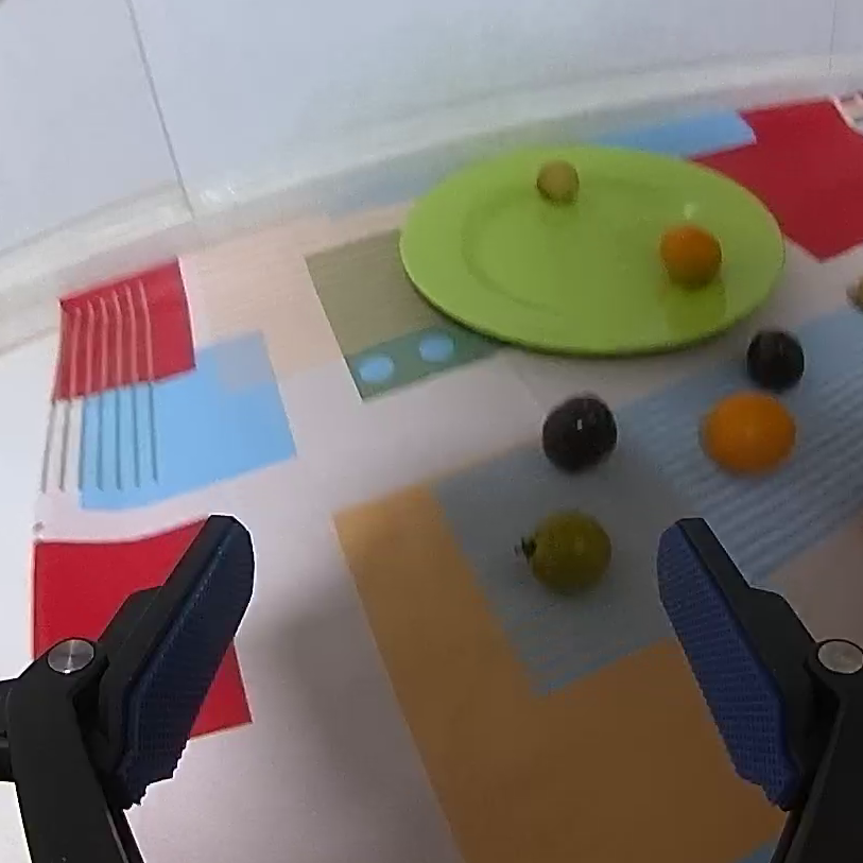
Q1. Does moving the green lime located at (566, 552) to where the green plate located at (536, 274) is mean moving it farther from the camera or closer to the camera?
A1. farther

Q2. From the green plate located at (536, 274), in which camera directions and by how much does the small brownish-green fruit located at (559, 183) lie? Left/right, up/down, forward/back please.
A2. 0.9 inches right, 2.5 inches up, 1.8 inches forward

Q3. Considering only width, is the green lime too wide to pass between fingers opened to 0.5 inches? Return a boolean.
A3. true

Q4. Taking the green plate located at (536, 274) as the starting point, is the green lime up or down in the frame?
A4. down

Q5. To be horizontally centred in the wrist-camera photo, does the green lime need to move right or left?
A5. left

